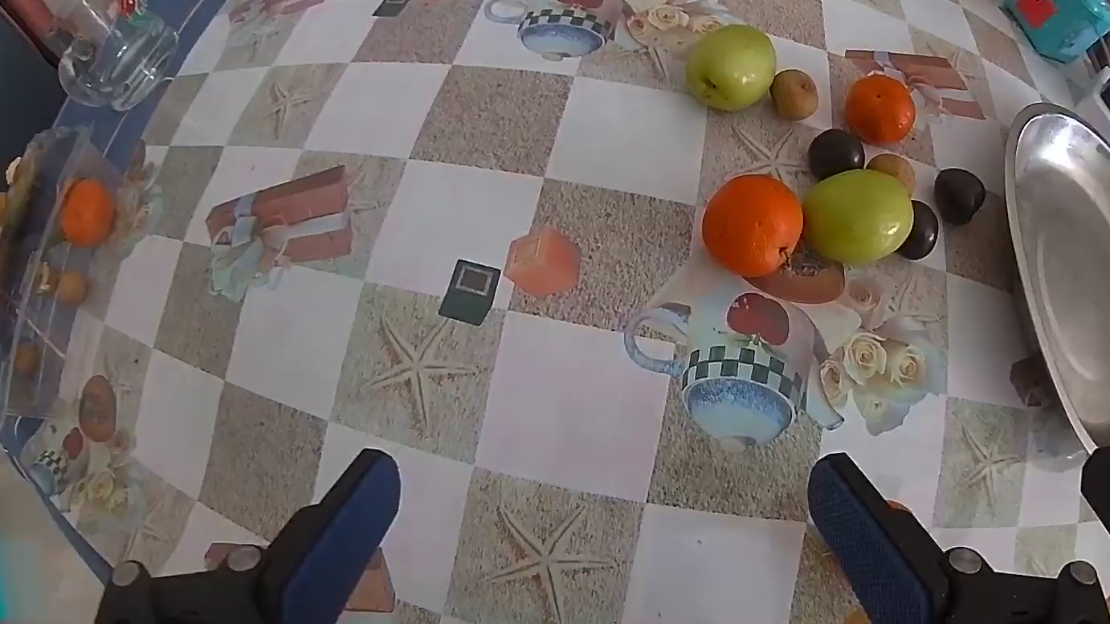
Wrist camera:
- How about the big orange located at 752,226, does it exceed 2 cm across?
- Yes
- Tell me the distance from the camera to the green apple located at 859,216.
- 17.1 cm
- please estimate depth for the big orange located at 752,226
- 16.7 cm
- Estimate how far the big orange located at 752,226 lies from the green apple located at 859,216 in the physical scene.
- 4.8 cm
